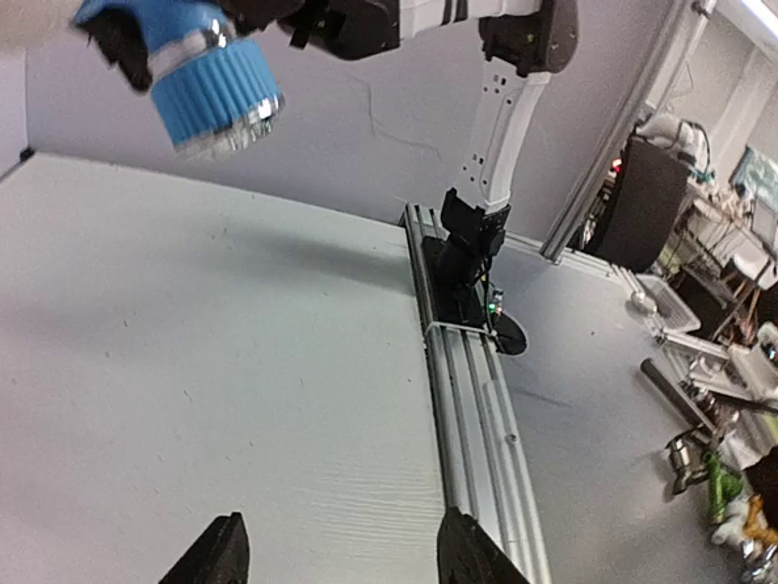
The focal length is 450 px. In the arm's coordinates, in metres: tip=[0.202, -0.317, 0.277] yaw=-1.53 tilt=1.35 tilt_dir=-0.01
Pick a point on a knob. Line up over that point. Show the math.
Knob: at (213, 87)
Where the gripper would land: below the image
Error right in the image ≈ -0.052 m
Error up in the image ≈ 0.079 m
Image right, in the arm's axes = (cos(yaw), sin(yaw)) = (cos(-1.53), sin(-1.53)) = (0.041, -0.999)
Image up, in the arm's axes = (-sin(yaw), cos(yaw)) = (0.999, 0.041)
Move = error right × image right + error up × image up = -0.052 × (0.041, -0.999) + 0.079 × (0.999, 0.041) = (0.077, 0.055) m
Target = tip + move = (0.202, -0.317) + (0.077, 0.055) = (0.279, -0.262) m
Length of the move = √(0.077² + 0.055²) = 0.095 m
Lined up before the move (within 0.02 m)? 0.095 ≥ 0.02, so no
